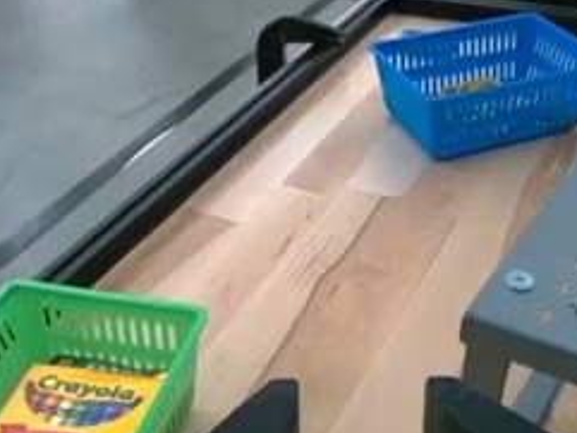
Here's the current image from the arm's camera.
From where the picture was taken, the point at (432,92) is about 652 millimetres away.
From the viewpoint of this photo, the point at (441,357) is 415 millimetres away.
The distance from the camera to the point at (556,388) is 390 millimetres.
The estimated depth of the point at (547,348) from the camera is 230 millimetres.
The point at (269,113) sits 647 millimetres from the camera.
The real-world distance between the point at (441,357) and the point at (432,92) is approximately 299 millimetres.
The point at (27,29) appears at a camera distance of 3191 millimetres.
